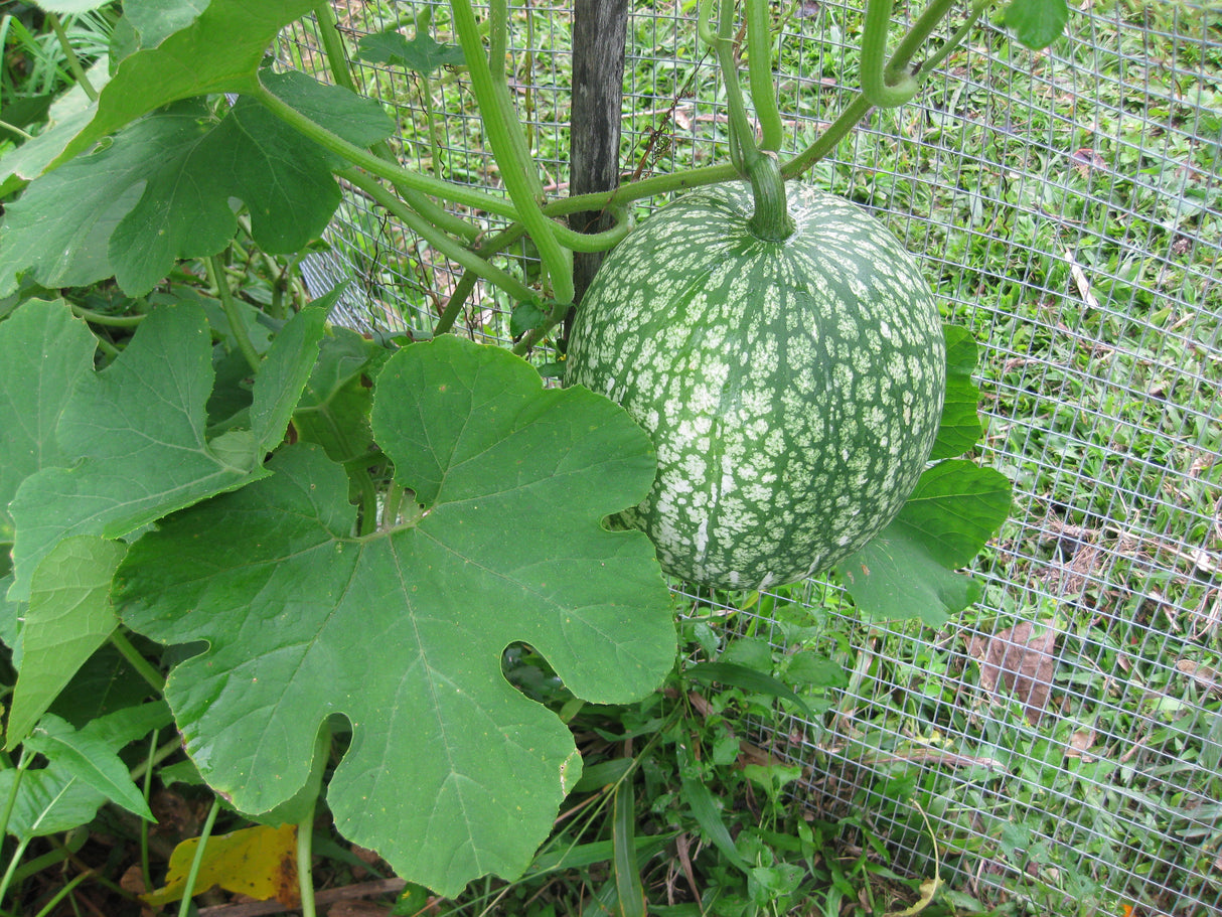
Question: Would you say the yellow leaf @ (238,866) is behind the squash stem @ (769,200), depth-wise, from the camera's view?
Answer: yes

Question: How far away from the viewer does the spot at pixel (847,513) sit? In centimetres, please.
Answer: about 66.7 centimetres

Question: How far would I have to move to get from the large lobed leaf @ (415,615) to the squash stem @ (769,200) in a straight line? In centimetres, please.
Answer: about 27.6 centimetres

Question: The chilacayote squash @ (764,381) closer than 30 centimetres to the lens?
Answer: no

